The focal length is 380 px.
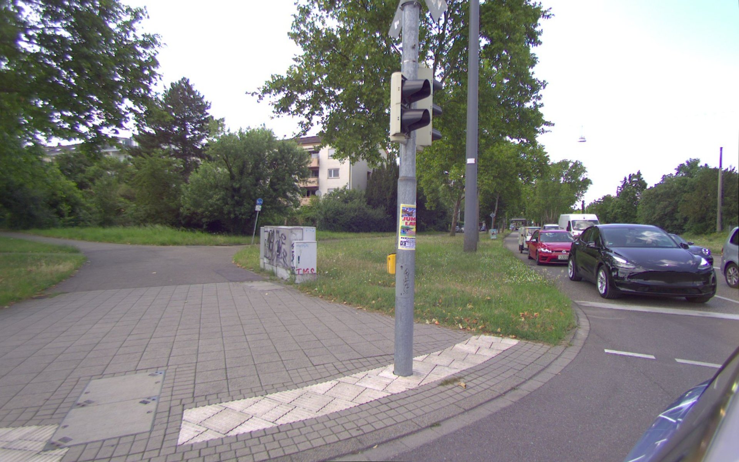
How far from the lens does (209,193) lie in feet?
91.7

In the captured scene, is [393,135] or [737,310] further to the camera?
[737,310]

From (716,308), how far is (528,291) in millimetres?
3445

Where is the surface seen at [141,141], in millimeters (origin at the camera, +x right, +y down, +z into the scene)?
(-22557, -8244, 38653)

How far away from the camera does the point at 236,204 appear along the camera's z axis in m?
28.3

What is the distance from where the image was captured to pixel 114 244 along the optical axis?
21819mm

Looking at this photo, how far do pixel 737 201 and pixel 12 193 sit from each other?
78.5 metres

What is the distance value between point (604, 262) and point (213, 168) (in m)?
25.0

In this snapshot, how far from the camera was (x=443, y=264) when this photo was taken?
13.3 metres

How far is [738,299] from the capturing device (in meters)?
7.92

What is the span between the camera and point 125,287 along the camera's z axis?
30.2 ft

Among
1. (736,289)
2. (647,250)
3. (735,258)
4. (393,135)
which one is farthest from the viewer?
(735,258)

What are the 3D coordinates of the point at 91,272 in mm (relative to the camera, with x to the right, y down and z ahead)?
(-8385, 1341, 11723)

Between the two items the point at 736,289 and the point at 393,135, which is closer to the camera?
the point at 393,135

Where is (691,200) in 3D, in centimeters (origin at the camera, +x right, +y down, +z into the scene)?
(4325, -340, 5062)

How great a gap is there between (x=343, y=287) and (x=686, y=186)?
216 feet

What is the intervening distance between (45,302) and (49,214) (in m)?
35.8

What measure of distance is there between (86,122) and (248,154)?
17511 millimetres

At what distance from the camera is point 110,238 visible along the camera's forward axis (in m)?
22.7

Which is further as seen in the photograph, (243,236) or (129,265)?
(243,236)

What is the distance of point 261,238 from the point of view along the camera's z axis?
1235 cm

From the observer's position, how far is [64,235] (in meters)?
25.8

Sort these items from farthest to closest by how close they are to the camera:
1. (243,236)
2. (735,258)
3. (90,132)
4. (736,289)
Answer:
(243,236) > (90,132) > (735,258) > (736,289)
